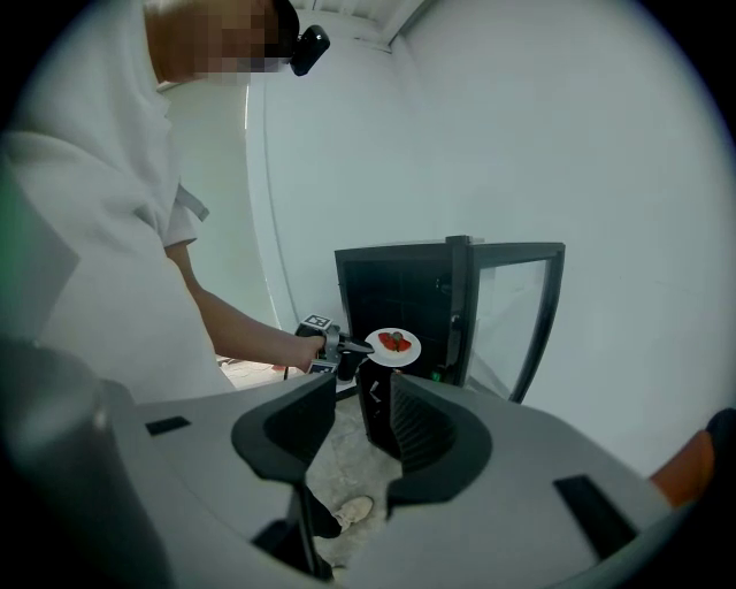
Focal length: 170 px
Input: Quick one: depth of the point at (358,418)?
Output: about 1061 mm
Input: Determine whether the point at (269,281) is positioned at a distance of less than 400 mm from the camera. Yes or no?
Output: no
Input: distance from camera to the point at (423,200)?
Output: about 972 mm
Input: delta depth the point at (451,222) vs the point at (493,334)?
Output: about 495 mm
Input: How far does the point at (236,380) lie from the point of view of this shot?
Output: about 906 mm
